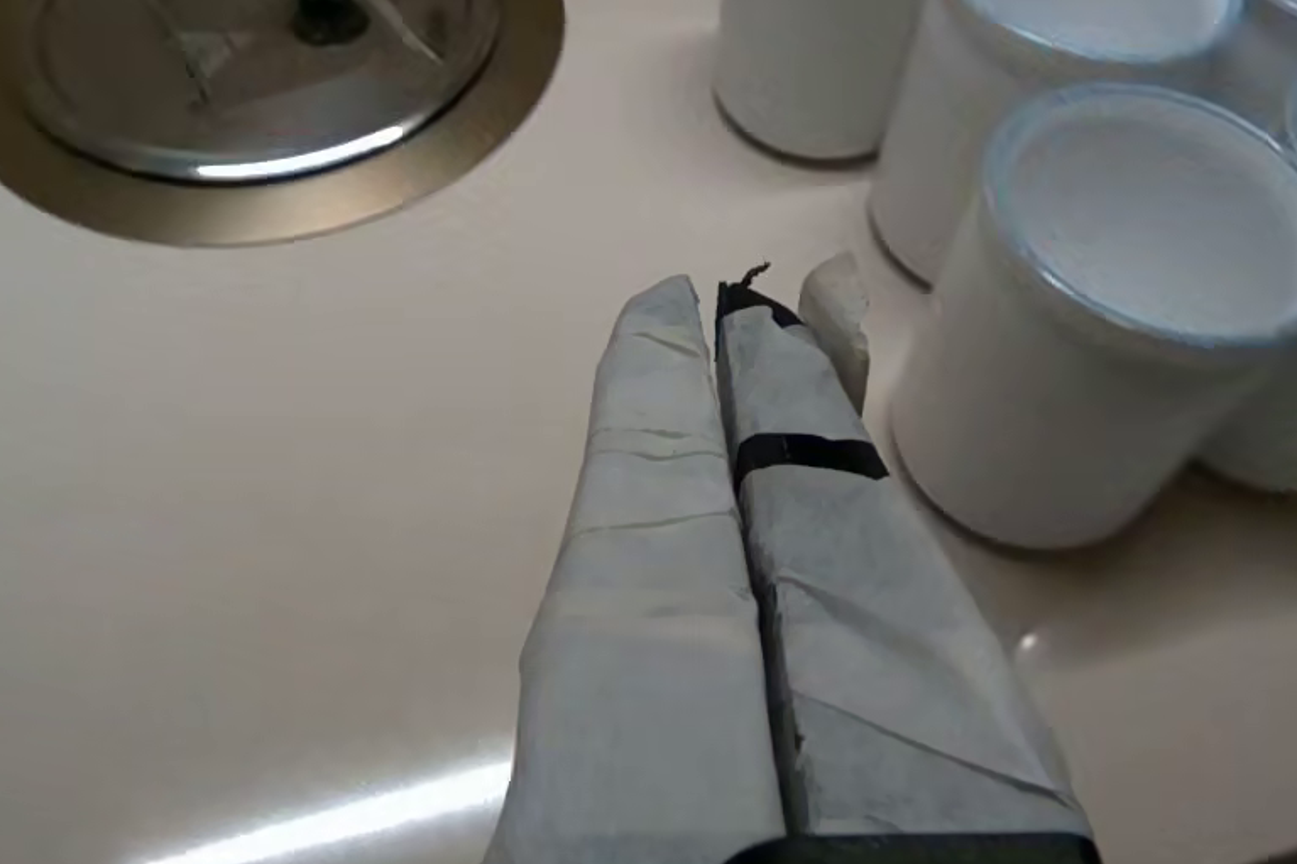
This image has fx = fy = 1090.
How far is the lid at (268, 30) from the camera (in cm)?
51.5
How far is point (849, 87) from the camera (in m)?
0.45
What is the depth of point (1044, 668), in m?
0.37
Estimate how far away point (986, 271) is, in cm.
31.3
